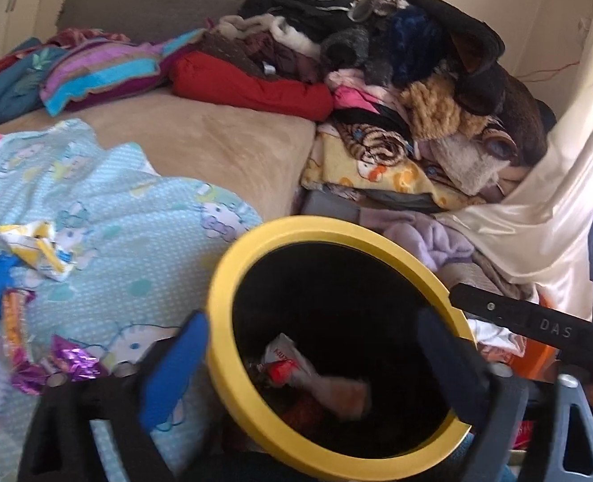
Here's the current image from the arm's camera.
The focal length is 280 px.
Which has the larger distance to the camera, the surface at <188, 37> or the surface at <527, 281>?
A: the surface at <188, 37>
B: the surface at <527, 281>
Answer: A
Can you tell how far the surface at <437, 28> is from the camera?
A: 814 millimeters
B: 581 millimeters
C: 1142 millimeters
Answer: B
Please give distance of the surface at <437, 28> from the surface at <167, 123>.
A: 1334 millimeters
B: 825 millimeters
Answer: B
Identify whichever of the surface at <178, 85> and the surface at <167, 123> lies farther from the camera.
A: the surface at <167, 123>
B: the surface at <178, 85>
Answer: B
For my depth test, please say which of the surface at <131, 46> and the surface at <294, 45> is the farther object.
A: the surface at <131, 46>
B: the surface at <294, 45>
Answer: B
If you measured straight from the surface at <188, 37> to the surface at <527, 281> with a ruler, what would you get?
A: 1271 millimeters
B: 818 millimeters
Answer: A
